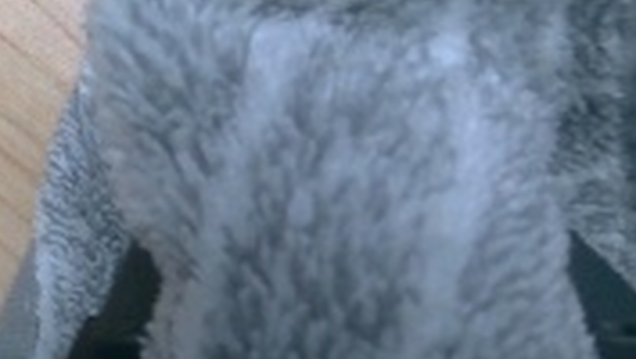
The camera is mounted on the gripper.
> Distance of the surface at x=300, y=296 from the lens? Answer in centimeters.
7.0 centimeters
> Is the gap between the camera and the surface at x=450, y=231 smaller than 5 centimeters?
no
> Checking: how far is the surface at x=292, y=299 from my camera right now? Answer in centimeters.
7.0 centimeters
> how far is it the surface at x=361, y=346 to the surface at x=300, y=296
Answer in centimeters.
0.7 centimeters
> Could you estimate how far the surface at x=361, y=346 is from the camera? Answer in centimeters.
6.7 centimeters
